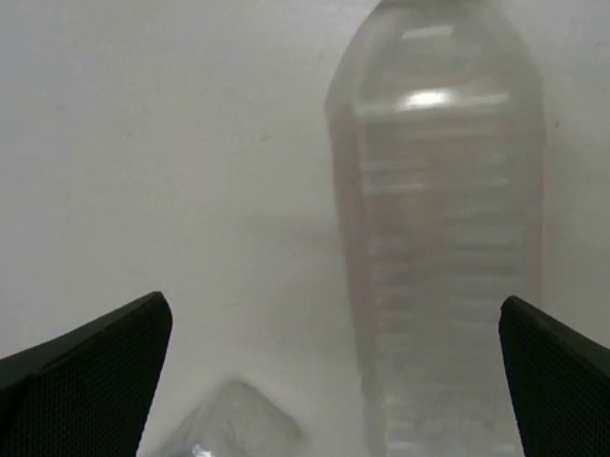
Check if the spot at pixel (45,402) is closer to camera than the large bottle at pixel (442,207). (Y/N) Y
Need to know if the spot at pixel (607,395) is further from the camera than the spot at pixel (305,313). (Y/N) N
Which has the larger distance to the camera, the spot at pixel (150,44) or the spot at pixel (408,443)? The spot at pixel (408,443)
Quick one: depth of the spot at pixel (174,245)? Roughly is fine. ~33 centimetres
